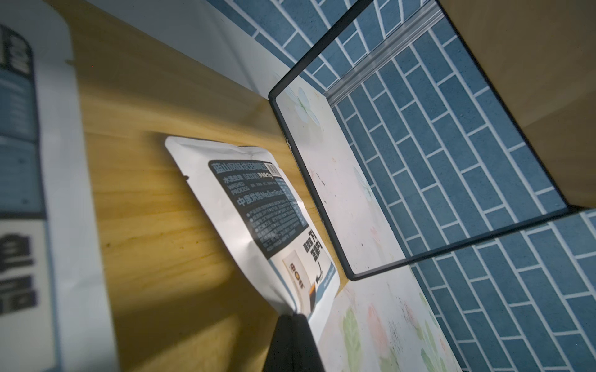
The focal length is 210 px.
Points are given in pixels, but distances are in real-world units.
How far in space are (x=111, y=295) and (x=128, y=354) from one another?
0.018 m

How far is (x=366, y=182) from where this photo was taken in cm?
50.2

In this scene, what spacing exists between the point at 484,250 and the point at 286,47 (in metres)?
0.578

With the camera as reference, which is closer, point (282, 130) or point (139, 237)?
point (139, 237)

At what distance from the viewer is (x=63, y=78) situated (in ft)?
0.267

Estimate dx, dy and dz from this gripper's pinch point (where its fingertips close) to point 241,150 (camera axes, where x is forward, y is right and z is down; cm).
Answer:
(3.4, -3.1, -7.9)

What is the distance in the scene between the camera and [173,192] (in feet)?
0.313

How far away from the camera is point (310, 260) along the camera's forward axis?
4.72 inches

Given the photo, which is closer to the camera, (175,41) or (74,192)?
(74,192)

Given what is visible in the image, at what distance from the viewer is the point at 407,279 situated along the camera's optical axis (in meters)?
0.430

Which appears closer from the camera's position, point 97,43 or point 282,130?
point 97,43

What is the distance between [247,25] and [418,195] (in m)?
0.489

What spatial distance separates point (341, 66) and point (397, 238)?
0.418 meters

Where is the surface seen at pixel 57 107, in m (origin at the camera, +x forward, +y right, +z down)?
(0.075, -0.084, -0.031)

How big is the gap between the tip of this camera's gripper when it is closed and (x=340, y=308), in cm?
11.2

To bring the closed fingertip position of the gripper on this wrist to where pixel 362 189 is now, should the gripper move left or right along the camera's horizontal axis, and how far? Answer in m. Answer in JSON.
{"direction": "right", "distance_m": 0.152}

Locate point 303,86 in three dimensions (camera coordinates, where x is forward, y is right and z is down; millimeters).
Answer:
(406, 23, -204)

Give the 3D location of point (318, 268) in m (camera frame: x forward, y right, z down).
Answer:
(0.123, 0.016, 0.038)

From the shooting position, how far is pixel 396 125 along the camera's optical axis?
1.701ft

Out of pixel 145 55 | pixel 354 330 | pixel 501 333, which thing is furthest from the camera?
pixel 501 333

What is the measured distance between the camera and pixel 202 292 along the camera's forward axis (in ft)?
0.293

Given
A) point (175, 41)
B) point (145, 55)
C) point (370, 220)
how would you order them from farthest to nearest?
1. point (370, 220)
2. point (175, 41)
3. point (145, 55)

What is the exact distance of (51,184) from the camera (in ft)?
0.211

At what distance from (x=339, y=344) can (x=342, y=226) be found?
131 millimetres

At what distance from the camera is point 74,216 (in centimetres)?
6.6

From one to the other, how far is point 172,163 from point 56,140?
0.038 m

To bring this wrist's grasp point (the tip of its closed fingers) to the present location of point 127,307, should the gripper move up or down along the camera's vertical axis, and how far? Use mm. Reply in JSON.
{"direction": "up", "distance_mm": 17}
